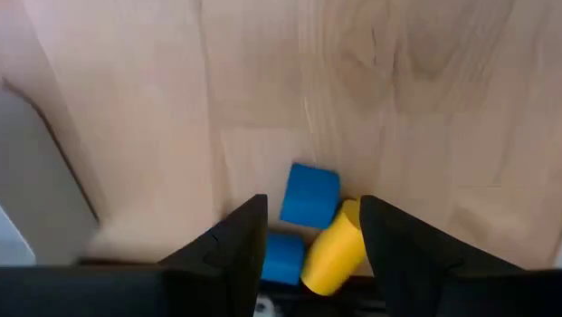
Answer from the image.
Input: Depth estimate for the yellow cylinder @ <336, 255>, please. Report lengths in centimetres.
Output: 17.6 centimetres
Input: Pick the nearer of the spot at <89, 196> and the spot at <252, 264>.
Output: the spot at <252, 264>
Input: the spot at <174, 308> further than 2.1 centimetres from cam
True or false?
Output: true
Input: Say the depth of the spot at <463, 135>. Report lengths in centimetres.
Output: 15.8 centimetres
